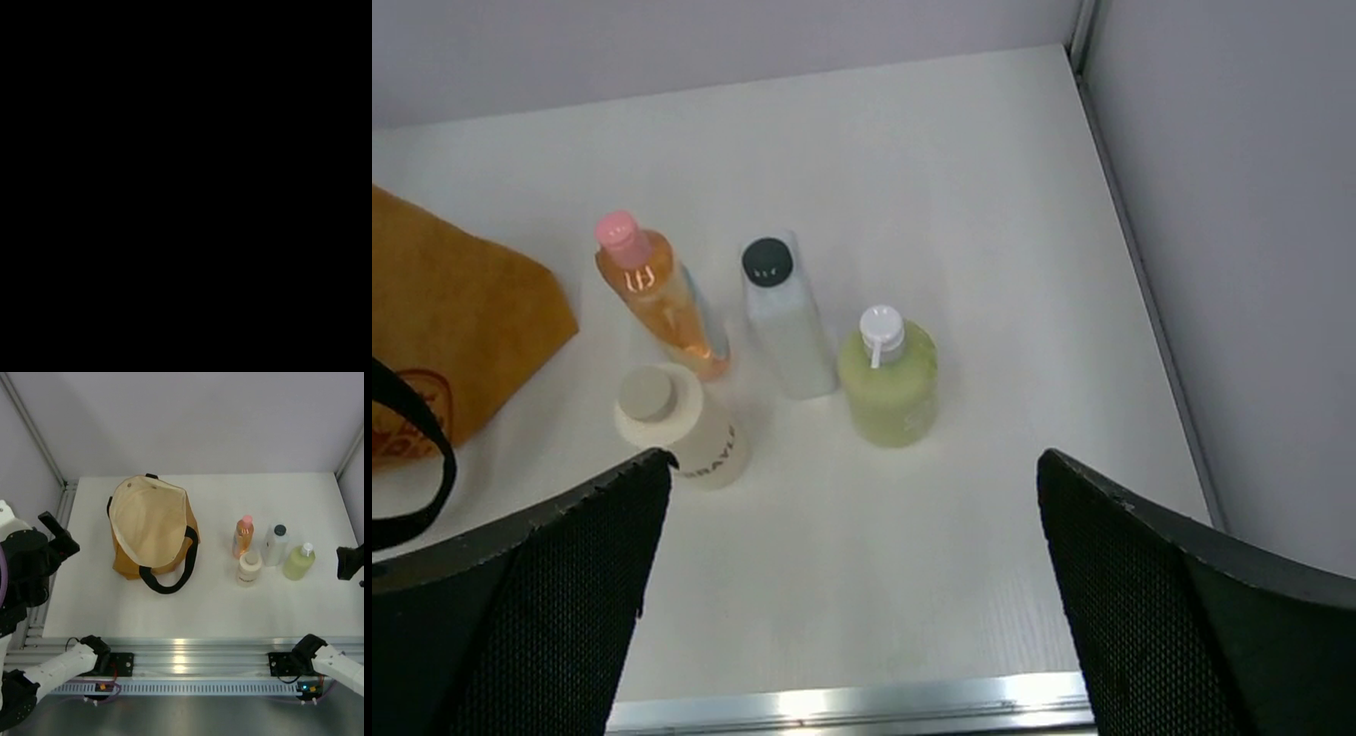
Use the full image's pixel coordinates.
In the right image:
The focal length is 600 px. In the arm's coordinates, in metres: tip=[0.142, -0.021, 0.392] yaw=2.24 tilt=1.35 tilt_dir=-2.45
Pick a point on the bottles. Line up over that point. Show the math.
Bottles: pixel (895, 384)
Where the gripper would land: (904, 612)
Error right in the picture ≈ 0.002 m
Error up in the picture ≈ 0.146 m
Picture right, in the arm's axes = (cos(yaw), sin(yaw)) = (cos(2.24), sin(2.24)) = (-0.620, 0.784)
Picture up, in the arm's axes = (-sin(yaw), cos(yaw)) = (-0.784, -0.620)
Move = error right * picture right + error up * picture up = 0.002 * (-0.620, 0.784) + 0.146 * (-0.784, -0.620) = (-0.116, -0.089) m
Target = tip + move = (0.142, -0.021) + (-0.116, -0.089) = (0.026, -0.110) m
Distance to move = sqrt((-0.116)^2 + (-0.089)^2) = 0.146 m
Lined up before the move (within 0.02 m)? 0.146 >= 0.02, so no
